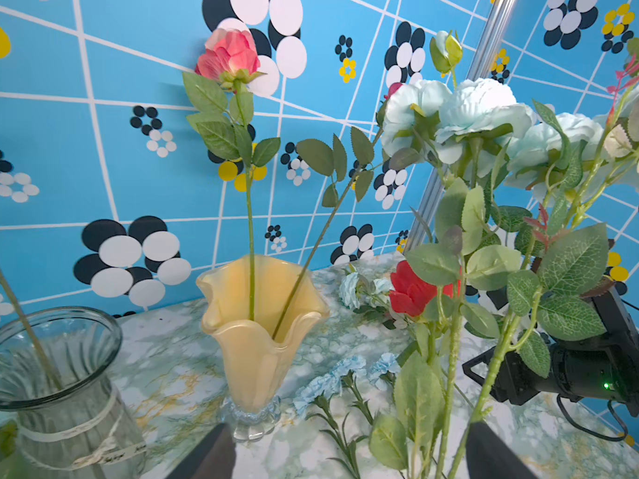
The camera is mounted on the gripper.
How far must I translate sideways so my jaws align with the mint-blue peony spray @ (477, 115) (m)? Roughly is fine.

right by 0.10 metres

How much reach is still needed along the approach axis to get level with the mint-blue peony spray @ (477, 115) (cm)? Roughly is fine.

roughly 19 centimetres

